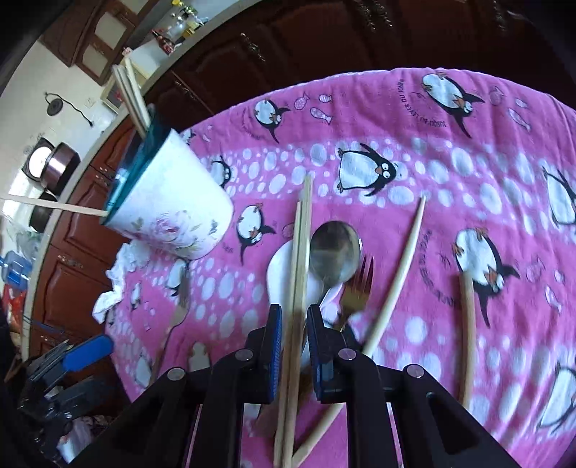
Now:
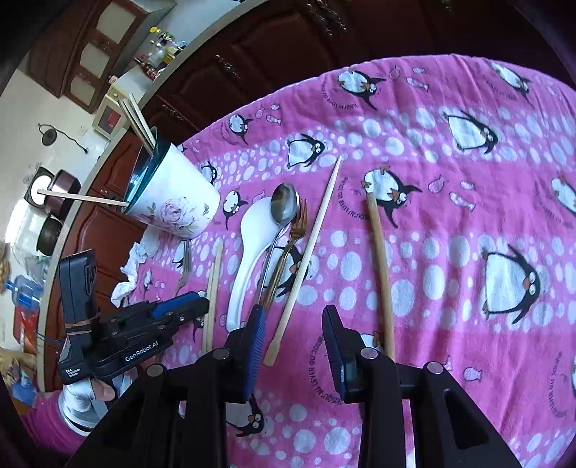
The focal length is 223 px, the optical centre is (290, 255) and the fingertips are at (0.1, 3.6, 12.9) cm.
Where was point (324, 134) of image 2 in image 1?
[395, 151]
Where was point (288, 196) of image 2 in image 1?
[351, 252]
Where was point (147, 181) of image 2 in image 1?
[134, 182]
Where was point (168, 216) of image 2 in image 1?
[161, 235]
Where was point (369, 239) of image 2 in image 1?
[456, 338]
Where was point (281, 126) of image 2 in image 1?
[330, 126]
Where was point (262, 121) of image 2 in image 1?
[304, 114]
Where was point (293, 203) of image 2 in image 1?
[357, 262]
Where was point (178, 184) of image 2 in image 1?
[176, 191]
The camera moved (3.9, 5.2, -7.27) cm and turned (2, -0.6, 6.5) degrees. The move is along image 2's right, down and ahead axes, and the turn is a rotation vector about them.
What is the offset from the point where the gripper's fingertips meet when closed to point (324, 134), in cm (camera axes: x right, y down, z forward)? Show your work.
Same point in image 1: (395, 151)
Lens distortion: too large to triangulate
Depth ≈ 23.1 cm
Right of the camera ≈ 4.1 cm
Down from the camera ≈ -14.3 cm
Offset = (right, down, depth) − fingertips = (4.1, -14.3, 23.1) − (0.1, 3.6, 12.9) = (4.0, -17.9, 10.2) cm
Would the fingertips close on that exact spot? no
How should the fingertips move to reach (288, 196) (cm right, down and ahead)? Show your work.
Same point in image 1: (351, 252)
Lens distortion: small
Without the rotation = (351, 252) rotated by (-2, 0.6, -6.5) degrees = (353, 253)
Shift in x = 353 − 288 = 65 px
Pixels from centre = 353 − 290 = 63 px
Depth = (focal length × move right − pixels from centre × move ahead) / shift = (223 × 3.9 − 63 × (-7.27)) / 65 = (869.7 − (-458.01)) / 65 = 1327.71 / 65 = 20.4 cm
Right of the camera ≈ -0.1 cm
Down from the camera ≈ -5.6 cm
Offset = (right, down, depth) − fingertips = (-0.1, -5.6, 20.4) − (0.1, 3.6, 12.9) = (-0.2, -9.2, 7.5) cm
Would the fingertips close on that exact spot? no
